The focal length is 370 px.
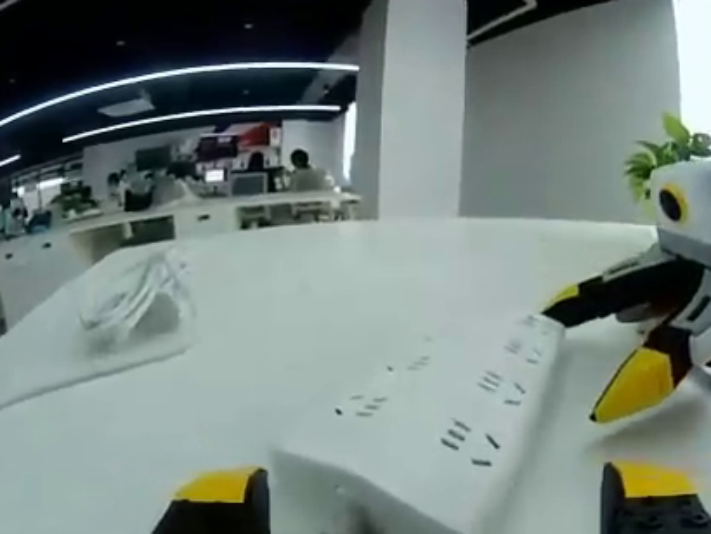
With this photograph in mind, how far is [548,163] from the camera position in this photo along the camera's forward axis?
2.651 metres

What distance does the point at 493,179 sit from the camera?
130.33 inches

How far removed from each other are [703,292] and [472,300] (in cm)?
23.3

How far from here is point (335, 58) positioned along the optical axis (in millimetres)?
4239

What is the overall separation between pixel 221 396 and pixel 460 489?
6.30 inches

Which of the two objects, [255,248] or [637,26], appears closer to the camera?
[255,248]

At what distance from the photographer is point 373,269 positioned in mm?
487

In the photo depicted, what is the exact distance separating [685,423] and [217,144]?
18.326 ft

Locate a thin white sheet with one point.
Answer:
[63, 366]

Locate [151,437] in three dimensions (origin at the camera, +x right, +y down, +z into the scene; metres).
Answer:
(-0.119, 0.089, 0.166)

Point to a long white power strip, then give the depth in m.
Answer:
(427,418), 0.137 m

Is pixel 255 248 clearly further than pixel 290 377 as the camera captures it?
Yes

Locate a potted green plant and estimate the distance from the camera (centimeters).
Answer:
(666, 146), 63.8 centimeters

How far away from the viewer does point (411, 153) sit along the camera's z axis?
2935 millimetres

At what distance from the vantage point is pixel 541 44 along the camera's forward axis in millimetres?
2457

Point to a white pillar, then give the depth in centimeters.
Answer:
(410, 97), 280.5 centimeters

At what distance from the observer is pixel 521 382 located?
6.57 inches

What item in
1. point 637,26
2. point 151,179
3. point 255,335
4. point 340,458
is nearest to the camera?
point 340,458

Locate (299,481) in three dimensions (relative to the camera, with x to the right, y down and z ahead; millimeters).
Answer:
(-26, 83, 127)

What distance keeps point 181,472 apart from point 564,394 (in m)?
0.221

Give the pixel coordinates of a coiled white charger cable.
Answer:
[132, 297]

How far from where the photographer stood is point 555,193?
2618 millimetres
